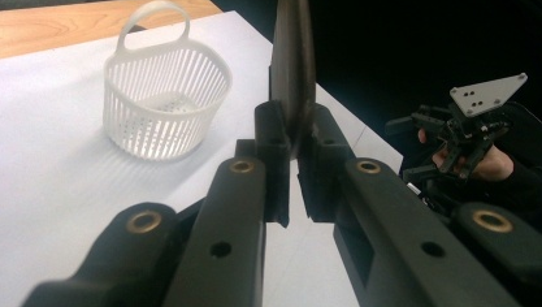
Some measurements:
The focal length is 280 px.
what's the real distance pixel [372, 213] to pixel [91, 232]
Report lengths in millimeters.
About 273 mm, straight-line.
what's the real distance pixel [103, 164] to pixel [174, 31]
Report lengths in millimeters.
About 294 mm, straight-line.
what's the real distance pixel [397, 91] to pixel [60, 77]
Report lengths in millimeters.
About 816 mm, straight-line.
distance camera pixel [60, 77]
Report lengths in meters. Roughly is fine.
Approximately 0.33 m.
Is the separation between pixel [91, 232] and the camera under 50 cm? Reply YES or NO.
YES
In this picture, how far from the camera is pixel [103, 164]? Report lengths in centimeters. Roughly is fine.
Roughly 30 cm.
